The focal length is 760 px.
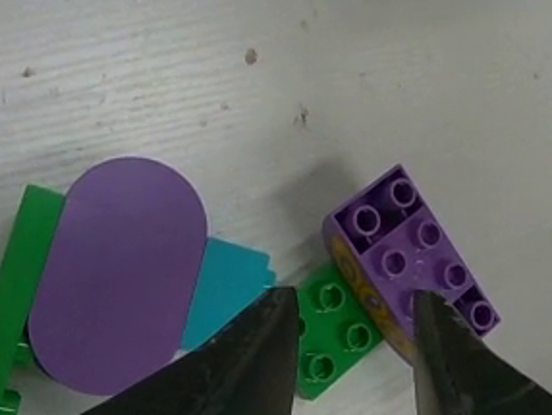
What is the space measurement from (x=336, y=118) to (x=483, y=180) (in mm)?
65

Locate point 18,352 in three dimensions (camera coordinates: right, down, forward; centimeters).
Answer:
(-6.2, 3.5, 19.5)

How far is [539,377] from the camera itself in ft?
0.92

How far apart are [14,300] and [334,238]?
92 millimetres

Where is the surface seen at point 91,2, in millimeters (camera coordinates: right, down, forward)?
(-56, -63, 246)

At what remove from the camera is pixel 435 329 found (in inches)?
4.64

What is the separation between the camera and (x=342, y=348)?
24.4cm

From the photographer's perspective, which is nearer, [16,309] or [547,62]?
[16,309]

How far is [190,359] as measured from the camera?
4.20 inches

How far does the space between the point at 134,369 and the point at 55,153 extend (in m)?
0.07

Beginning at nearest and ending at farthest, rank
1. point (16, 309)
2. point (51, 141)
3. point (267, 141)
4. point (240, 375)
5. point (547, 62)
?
1. point (240, 375)
2. point (16, 309)
3. point (51, 141)
4. point (267, 141)
5. point (547, 62)

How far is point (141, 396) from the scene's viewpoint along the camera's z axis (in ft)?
0.31

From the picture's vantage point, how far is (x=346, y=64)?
27.4 centimetres

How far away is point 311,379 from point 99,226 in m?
0.08

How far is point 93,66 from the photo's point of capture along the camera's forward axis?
24.3 cm

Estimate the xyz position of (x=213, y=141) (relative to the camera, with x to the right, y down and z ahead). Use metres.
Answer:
(-0.020, -0.021, 0.252)

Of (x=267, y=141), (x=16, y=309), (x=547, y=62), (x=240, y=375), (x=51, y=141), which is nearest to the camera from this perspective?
(x=240, y=375)

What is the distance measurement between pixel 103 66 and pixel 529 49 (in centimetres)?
17.1

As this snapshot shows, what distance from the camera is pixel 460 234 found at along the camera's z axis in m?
0.28

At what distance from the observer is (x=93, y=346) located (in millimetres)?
199

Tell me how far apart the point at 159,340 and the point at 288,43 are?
11.7 cm

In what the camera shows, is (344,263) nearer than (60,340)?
No

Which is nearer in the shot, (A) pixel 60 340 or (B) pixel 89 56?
(A) pixel 60 340
